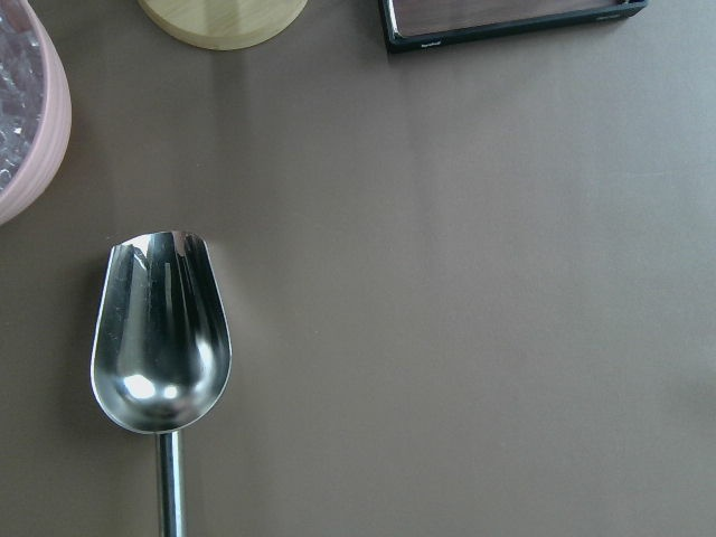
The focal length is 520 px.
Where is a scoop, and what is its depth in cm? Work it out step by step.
Position in the image: (162, 347)
Opposite edges: (91, 373), (221, 391)
Apparent size = sqrt((221 - 91)^2 + (391 - 373)^2) = 131 px
True size: about 9.0 cm
Depth = focal length * true size / apparent size = 520 * 9.0 / 131 = 35.7 cm
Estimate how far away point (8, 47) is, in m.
0.355
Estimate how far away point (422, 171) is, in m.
0.410
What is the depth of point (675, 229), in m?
0.417
